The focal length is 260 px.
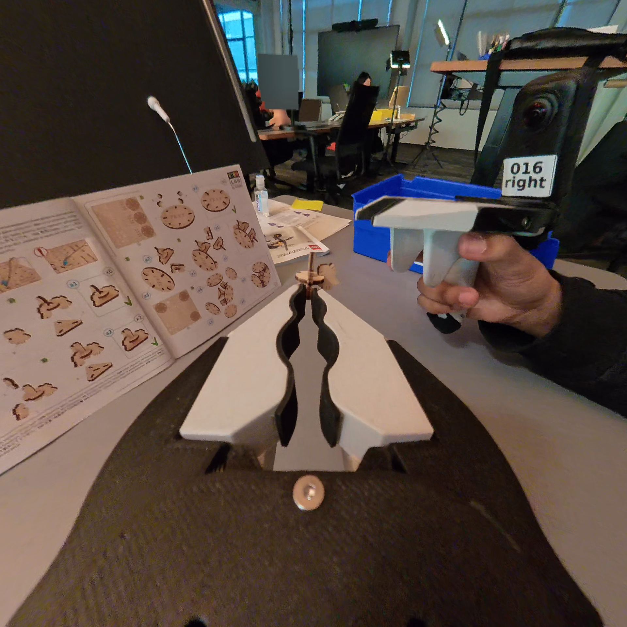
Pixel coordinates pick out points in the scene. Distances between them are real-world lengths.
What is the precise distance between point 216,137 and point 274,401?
362 millimetres

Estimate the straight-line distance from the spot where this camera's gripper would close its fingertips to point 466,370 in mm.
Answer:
225

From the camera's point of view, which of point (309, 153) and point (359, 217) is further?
point (309, 153)

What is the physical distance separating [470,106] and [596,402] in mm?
6778

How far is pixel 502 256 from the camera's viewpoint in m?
0.186

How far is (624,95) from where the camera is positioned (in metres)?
3.909

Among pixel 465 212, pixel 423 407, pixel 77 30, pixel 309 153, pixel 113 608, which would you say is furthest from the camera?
pixel 309 153

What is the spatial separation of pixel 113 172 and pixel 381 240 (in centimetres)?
36.4

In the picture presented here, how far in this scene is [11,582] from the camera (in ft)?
0.510

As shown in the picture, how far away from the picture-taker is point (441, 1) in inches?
187.45

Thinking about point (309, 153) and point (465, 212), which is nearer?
point (465, 212)

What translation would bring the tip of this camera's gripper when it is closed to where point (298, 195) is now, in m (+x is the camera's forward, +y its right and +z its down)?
(2.719, -0.162, -1.274)

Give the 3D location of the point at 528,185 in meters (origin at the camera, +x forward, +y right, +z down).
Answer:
(0.218, 0.178, -0.106)

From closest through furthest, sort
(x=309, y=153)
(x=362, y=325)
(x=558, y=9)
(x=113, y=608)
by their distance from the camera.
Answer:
1. (x=113, y=608)
2. (x=362, y=325)
3. (x=309, y=153)
4. (x=558, y=9)

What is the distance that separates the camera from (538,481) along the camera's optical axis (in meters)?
0.203

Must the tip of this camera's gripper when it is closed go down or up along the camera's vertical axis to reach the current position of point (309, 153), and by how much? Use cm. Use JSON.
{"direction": "up", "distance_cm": 144.2}

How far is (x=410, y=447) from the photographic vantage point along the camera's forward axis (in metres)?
0.062

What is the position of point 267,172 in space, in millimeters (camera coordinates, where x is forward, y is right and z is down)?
(2910, -504, -1555)

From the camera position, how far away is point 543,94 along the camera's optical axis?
18.6 centimetres

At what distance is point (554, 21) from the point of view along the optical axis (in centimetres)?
427.0

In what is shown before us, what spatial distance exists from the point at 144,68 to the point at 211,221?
0.153m

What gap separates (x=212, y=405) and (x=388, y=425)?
0.047 m

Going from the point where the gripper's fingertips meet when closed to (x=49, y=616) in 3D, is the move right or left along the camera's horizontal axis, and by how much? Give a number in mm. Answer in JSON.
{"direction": "left", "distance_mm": 39}

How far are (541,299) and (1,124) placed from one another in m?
0.443

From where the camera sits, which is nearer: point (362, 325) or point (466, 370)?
point (362, 325)

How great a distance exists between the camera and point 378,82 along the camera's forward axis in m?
4.693

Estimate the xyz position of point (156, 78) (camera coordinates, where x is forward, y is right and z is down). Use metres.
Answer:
(0.272, -0.162, -0.243)
